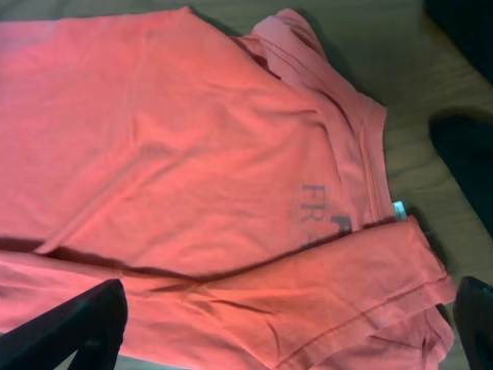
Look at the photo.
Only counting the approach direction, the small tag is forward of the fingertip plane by 20.6 centimetres.
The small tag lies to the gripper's right.
